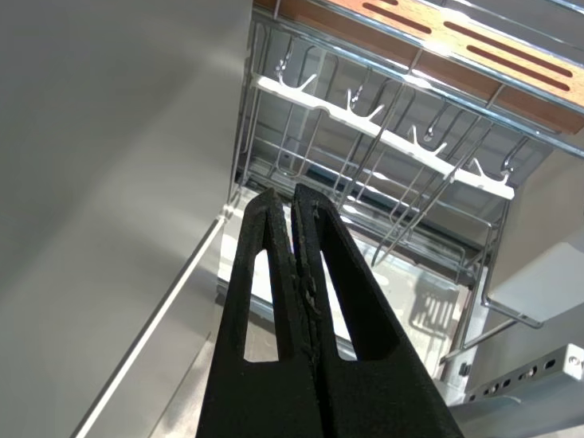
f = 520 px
* **the surface at [489, 433] depth (from camera):** 68.2 cm
* **camera-to-surface at [483, 388] distance:** 71.4 cm
* **Distance (the surface at [554, 123], the surface at [475, 37]):** 9.9 cm
* **distance to the surface at [449, 347] minus distance to the surface at [554, 123]:** 31.6 cm
* **viewer distance to the surface at [475, 37]:** 47.5 cm
* **estimated 3D distance, the surface at [347, 21] to the surface at [431, 30]:** 7.2 cm
